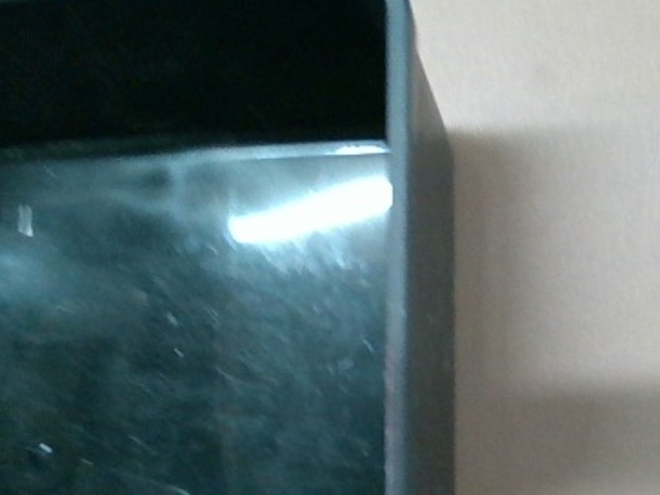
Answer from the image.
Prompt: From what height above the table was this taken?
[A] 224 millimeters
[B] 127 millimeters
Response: A

